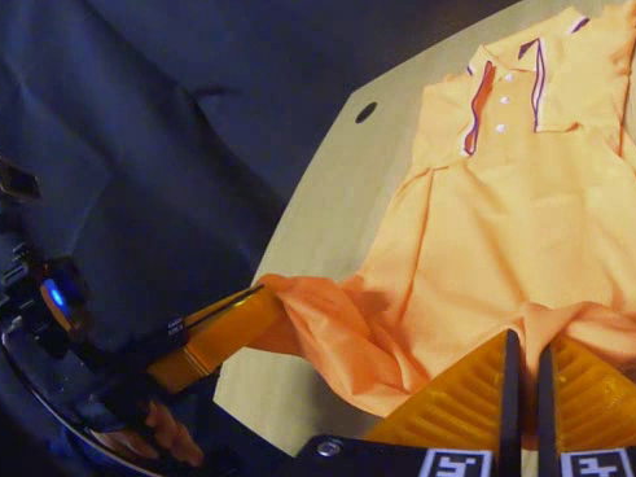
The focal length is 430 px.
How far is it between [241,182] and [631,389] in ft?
3.29

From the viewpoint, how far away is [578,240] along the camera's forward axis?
0.22 meters

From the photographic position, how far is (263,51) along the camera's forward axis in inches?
33.07

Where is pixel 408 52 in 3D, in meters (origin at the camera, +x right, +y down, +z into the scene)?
(0.148, -0.394, 0.699)

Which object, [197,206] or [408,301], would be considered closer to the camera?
[408,301]

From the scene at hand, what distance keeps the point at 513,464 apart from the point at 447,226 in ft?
0.93

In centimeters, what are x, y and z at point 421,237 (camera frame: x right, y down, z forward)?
(9.2, -0.1, 36.1)

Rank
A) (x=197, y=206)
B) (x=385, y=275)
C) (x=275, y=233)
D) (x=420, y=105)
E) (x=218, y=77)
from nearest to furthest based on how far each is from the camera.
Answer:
1. (x=385, y=275)
2. (x=420, y=105)
3. (x=275, y=233)
4. (x=218, y=77)
5. (x=197, y=206)

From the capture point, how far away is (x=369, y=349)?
0.27 meters

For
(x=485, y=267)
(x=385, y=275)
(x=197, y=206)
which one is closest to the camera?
(x=485, y=267)

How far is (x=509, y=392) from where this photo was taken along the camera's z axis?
3.97 inches

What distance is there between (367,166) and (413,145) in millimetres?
112

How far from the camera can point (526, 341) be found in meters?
0.13

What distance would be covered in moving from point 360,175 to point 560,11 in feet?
1.22

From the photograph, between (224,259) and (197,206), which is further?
(224,259)

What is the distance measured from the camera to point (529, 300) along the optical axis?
237mm

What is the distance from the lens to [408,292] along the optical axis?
33.7cm

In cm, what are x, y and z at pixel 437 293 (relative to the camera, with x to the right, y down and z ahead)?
(8.9, 4.9, 30.9)

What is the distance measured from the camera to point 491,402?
99mm

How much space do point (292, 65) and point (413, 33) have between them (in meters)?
0.30

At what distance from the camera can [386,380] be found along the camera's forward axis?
260 millimetres

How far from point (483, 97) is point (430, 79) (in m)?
0.20

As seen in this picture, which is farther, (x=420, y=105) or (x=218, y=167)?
(x=218, y=167)
